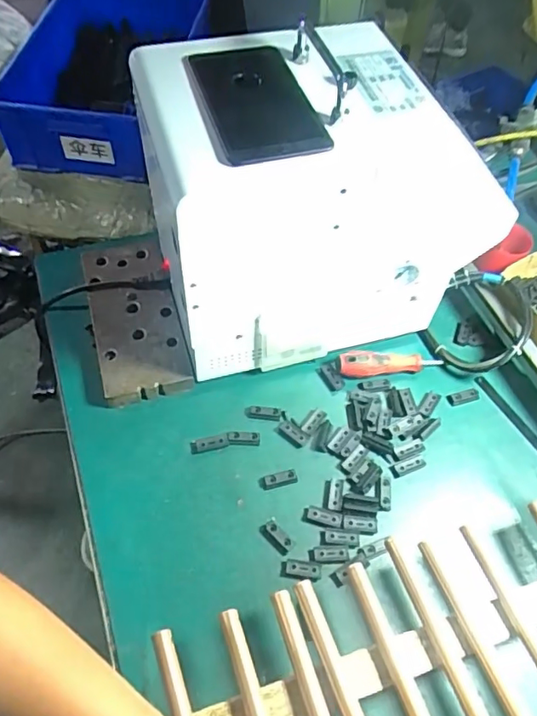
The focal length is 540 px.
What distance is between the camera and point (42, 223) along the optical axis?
3.861 feet

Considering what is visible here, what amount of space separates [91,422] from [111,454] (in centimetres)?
4.5

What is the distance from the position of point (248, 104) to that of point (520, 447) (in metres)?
0.470

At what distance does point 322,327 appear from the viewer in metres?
0.619

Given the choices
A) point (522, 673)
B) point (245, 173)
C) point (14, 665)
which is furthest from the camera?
point (522, 673)

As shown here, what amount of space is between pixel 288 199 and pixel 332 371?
10.41 inches

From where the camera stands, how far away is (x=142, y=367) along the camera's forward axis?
2.109 ft

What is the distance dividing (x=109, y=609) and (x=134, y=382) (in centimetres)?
24.0

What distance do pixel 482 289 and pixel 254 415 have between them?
0.326 metres

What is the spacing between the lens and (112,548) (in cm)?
54.9

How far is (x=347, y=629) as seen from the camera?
20.59 inches

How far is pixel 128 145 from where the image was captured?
43.51 inches

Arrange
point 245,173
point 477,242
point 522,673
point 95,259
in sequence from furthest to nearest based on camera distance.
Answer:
point 95,259 → point 477,242 → point 522,673 → point 245,173

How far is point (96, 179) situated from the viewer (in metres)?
1.205

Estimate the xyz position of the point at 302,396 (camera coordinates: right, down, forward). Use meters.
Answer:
(0.041, 0.046, 0.649)

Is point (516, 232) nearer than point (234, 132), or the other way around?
point (234, 132)

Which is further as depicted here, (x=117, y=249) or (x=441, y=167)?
(x=117, y=249)

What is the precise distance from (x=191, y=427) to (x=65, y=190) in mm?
766

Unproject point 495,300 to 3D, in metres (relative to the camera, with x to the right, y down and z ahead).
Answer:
(0.285, -0.072, 0.686)

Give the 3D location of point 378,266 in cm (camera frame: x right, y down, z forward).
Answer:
(11.2, -9.3, 55.7)

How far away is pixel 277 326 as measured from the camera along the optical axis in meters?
0.589

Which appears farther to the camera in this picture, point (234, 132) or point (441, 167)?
point (441, 167)

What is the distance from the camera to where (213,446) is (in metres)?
0.608
